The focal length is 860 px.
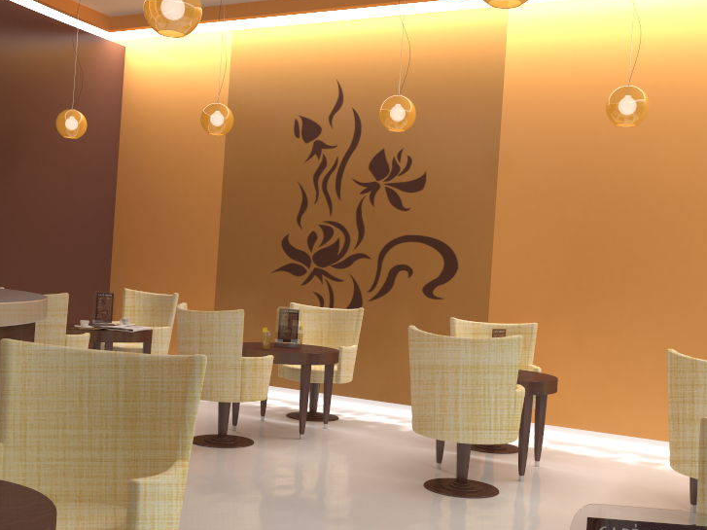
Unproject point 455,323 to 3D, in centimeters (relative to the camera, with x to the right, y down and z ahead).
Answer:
(84, 48, 708)

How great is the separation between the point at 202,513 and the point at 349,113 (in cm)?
507

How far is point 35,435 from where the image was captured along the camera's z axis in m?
2.95

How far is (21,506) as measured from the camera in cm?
215

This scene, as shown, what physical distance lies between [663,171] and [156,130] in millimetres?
5540

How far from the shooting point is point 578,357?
7519mm

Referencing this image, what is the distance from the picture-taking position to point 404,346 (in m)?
8.29

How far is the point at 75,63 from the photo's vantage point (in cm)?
866

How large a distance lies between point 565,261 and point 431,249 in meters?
1.28

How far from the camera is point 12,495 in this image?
7.34 feet

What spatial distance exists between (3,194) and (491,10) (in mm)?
5082

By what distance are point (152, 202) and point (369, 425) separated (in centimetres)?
392

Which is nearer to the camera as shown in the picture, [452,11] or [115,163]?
[452,11]

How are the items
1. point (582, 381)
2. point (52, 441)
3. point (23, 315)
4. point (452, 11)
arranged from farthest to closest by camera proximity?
point (452, 11) → point (582, 381) → point (23, 315) → point (52, 441)

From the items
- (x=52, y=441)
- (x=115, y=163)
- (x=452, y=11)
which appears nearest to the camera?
(x=52, y=441)

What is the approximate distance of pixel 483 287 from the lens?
795 cm

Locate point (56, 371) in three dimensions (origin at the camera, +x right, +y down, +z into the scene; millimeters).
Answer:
(-1035, 370, 3006)

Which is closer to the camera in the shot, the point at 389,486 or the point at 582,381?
the point at 389,486

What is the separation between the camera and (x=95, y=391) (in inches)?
119

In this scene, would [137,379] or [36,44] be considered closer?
[137,379]

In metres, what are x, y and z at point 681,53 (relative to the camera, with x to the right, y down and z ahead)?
(2.74, -1.76, 7.23)

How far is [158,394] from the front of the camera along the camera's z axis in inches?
117

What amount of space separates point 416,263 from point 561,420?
1.98 m
